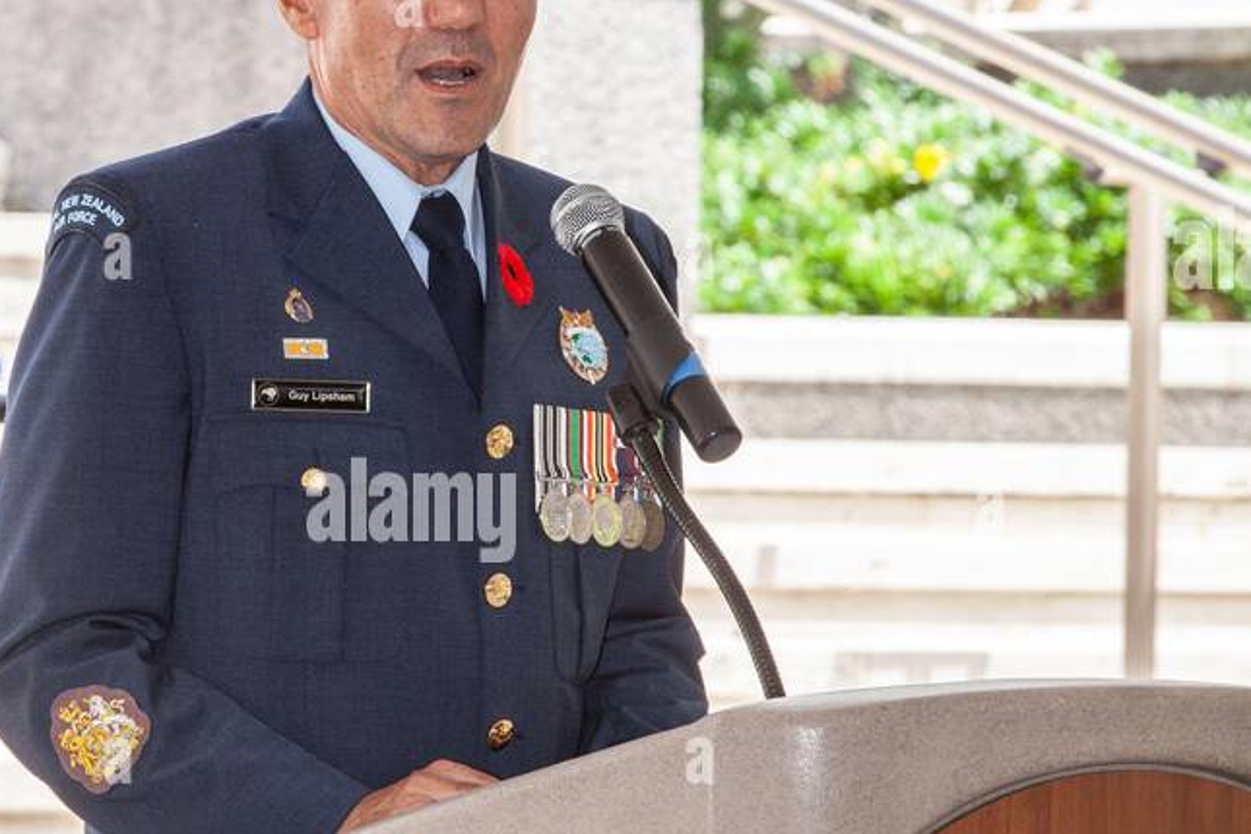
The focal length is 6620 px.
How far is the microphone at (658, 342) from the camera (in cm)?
360.7
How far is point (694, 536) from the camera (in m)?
3.606
